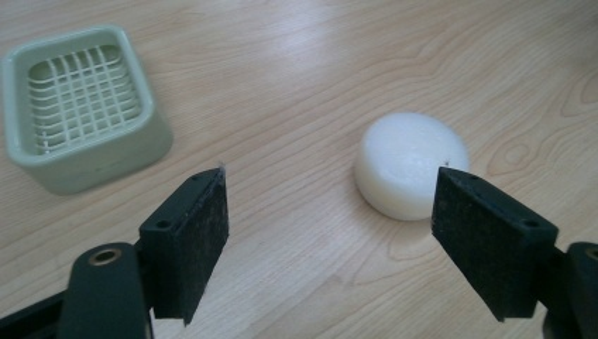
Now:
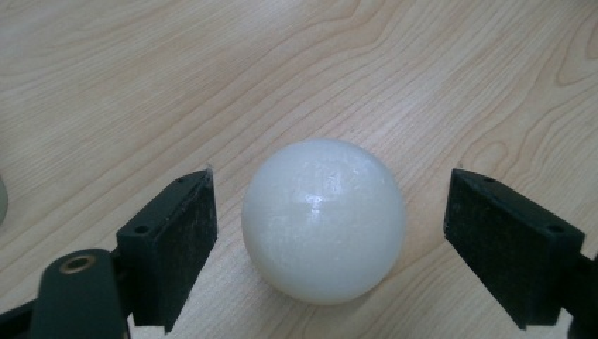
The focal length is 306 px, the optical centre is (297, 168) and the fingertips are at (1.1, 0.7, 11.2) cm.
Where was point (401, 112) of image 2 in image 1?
[453, 118]
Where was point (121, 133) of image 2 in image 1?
[254, 106]
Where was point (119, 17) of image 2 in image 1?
[252, 37]
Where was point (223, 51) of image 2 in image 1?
[327, 66]
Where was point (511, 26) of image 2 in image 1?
[528, 76]
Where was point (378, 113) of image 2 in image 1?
[436, 117]
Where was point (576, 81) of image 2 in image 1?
[574, 115]
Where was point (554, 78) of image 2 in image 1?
[559, 111]
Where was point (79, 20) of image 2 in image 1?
[224, 35]
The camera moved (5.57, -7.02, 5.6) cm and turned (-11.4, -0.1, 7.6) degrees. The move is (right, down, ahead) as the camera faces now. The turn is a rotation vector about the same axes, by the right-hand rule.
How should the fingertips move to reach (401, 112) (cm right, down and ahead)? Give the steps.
Same point in image 1: (453, 118)
Lens distortion: small
Corrected for the turn = (453, 118) rotated by (11.4, 0.1, -7.6) degrees = (451, 30)
Disparity in y = 30 − 112 = -82 px
Pixels from centre = 30 − 168 = -138 px
Depth = (focal length × move down − pixels from centre × move ahead) / disparity = (306 × (-7.02) − (-138) × 5.6) / (-82) = (-2148.12 − (-772.8)) / (-82) = -1375.32 / (-82) = 16.8 cm
Right of the camera = (x − centre x) × depth / focal length = (401 − 297) × 16.8 / 306 = 5.7 cm
Down from the camera = (y − centre y) × depth / focal length = (112 − 168) × 16.8 / 306 = -3.1 cm
Offset = (right, down, depth) − fingertips = (5.7, -3.1, 16.8) − (1.1, 0.7, 11.2) = (4.6, -3.8, 5.6) cm
If I closed now, would that point be between the fingertips? no
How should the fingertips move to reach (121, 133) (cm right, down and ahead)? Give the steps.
Same point in image 1: (254, 106)
Lens distortion: small
Corrected for the turn = (254, 106) rotated by (11.4, 0.1, -7.6) degrees = (239, 46)
Disparity in x = 239 − 121 = 118 px
Pixels from centre = 239 − 297 = -58 px
Depth = (focal length × move right − pixels from centre × move ahead) / disparity = (306 × 5.57 − (-58) × 5.6) / 118 = (1704.42 − (-324.8)) / 118 = 2029.22 / 118 = 17.2 cm
Right of the camera = (x − centre x) × depth / focal length = (121 − 297) × 17.2 / 306 = -9.9 cm
Down from the camera = (y − centre y) × depth / focal length = (133 − 168) × 17.2 / 306 = -2.0 cm
Offset = (right, down, depth) − fingertips = (-9.9, -2.0, 17.2) − (1.1, 0.7, 11.2) = (-11.0, -2.7, 6.0) cm
If I closed now, would that point be between the fingertips? no
